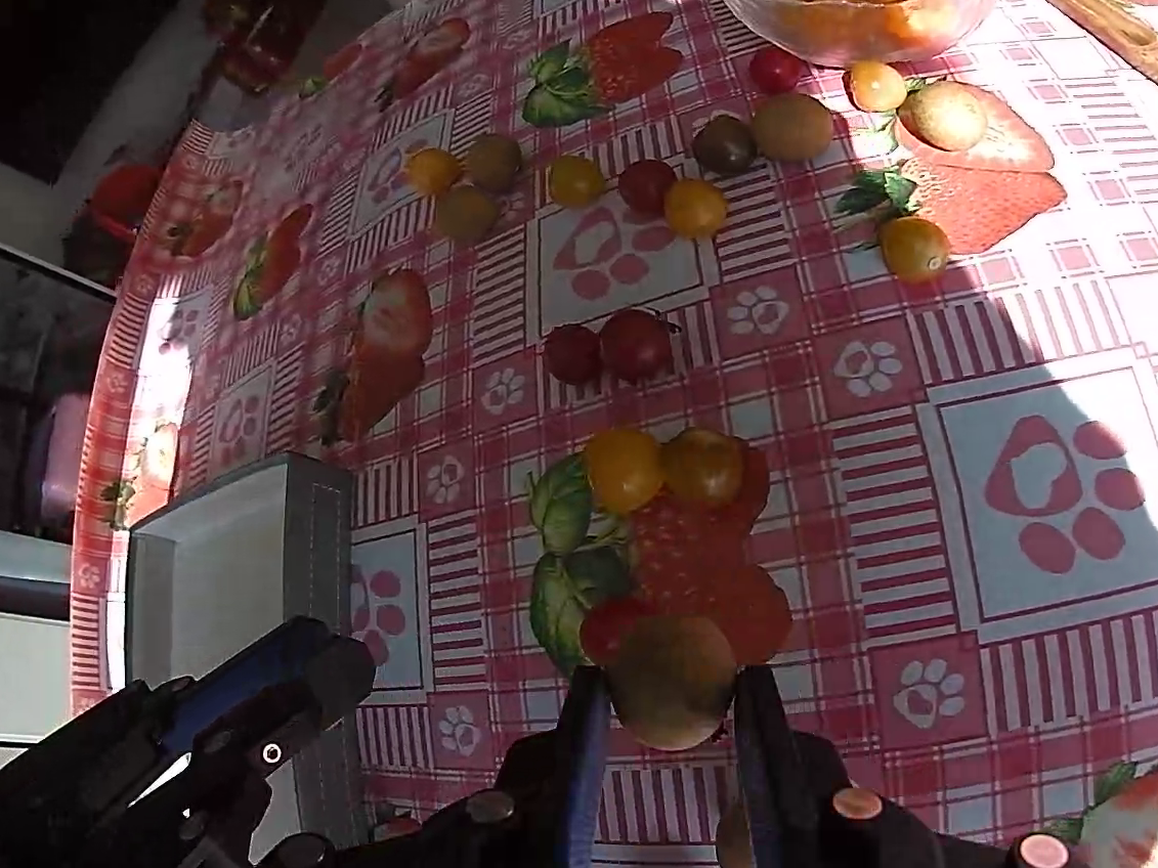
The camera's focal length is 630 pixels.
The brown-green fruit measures 2.4 centimetres across.
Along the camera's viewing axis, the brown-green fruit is 11.4 centimetres out.
